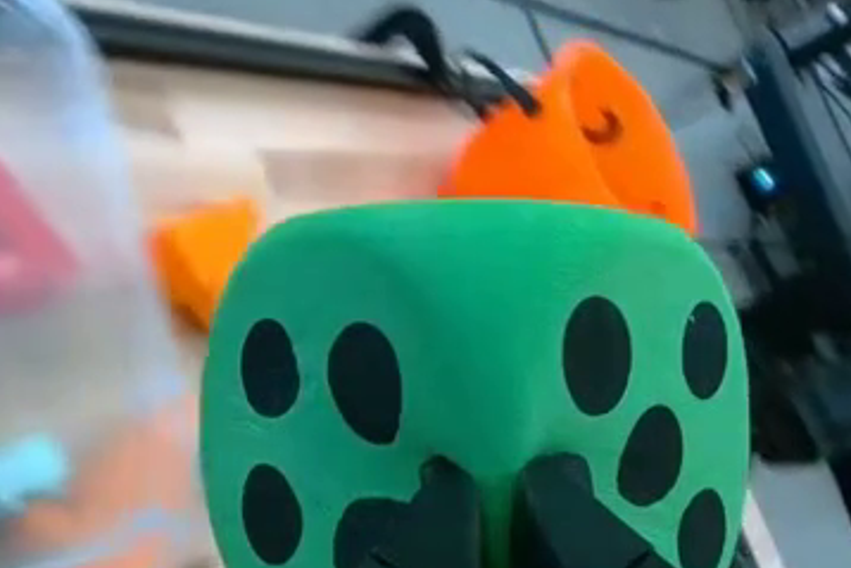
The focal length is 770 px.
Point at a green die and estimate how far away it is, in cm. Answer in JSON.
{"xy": [481, 333], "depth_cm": 10.3}
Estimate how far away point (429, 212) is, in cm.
11.3
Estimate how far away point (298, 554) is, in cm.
12.6
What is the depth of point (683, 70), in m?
4.304
